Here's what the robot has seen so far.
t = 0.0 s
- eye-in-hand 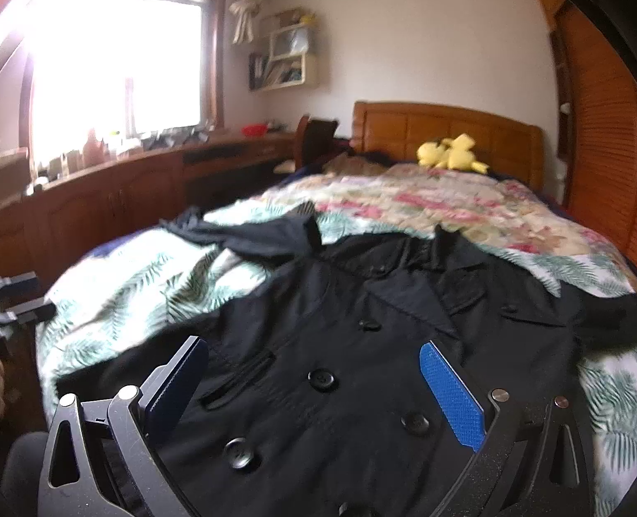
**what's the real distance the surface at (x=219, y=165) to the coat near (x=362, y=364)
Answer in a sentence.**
A string stretched from the surface at (x=219, y=165) to the coat near (x=362, y=364) would measure 138.6 cm.

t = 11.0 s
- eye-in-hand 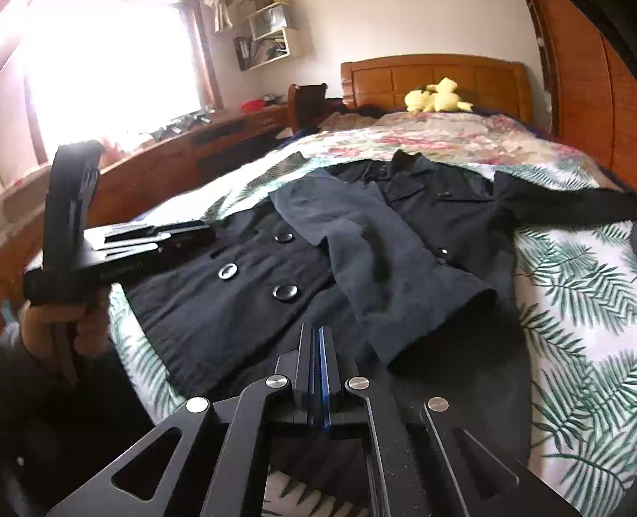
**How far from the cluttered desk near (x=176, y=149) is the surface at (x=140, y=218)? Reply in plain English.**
Straight-line distance, the surface at (x=140, y=218) to the cluttered desk near (x=176, y=149): 68.0 cm.

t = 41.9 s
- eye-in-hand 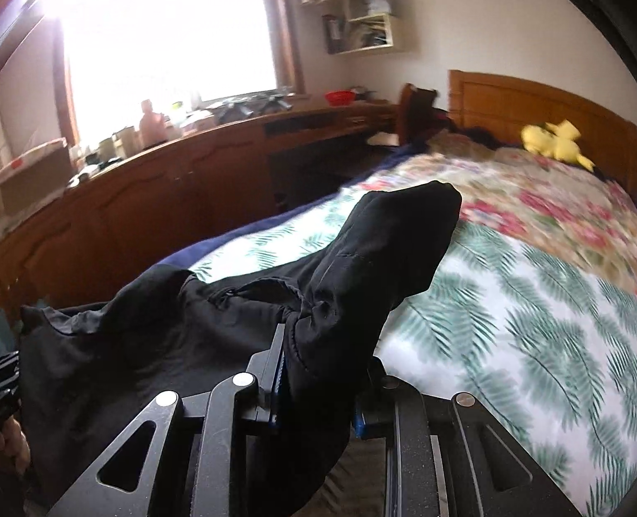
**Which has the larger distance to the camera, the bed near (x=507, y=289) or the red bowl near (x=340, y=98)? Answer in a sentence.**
Seen from the camera, of the bed near (x=507, y=289) and the red bowl near (x=340, y=98) the further one is the red bowl.

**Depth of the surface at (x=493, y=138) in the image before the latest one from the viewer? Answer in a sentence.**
The distance between the camera and the surface at (x=493, y=138) in the image before the latest one comes out to 82.0 cm.

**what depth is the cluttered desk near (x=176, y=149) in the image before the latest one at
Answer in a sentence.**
The cluttered desk near (x=176, y=149) in the image before the latest one lies at roughly 113.2 cm from the camera.

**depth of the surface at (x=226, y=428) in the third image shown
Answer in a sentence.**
Seen from the camera, the surface at (x=226, y=428) in the third image shown lies at a depth of 5.5 cm.

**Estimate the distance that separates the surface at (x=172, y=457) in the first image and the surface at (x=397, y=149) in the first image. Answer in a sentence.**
Taking depth into account, the surface at (x=172, y=457) in the first image and the surface at (x=397, y=149) in the first image are 186.5 cm apart.

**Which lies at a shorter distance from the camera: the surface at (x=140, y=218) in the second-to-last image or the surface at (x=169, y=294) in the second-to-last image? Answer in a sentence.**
For the surface at (x=140, y=218) in the second-to-last image versus the surface at (x=169, y=294) in the second-to-last image, closer to the camera is the surface at (x=169, y=294) in the second-to-last image.

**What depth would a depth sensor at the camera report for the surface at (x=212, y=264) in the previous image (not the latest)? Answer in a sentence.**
Looking through the camera, the surface at (x=212, y=264) in the previous image (not the latest) is about 30.9 cm away.

